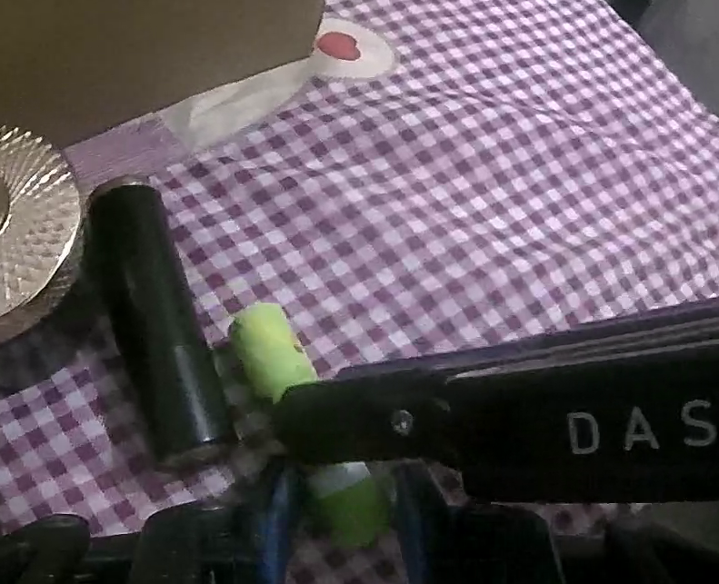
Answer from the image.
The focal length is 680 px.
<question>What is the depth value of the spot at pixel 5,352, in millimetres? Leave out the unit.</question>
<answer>143</answer>
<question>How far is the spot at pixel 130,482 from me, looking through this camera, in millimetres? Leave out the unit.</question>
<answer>153</answer>
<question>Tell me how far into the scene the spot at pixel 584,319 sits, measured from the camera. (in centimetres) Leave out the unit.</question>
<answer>20.2</answer>
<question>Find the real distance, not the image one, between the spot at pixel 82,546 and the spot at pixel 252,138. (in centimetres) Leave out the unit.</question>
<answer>14.4</answer>
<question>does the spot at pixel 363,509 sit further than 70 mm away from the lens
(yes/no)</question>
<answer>yes</answer>
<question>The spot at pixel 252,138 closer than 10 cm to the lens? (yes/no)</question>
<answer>no</answer>
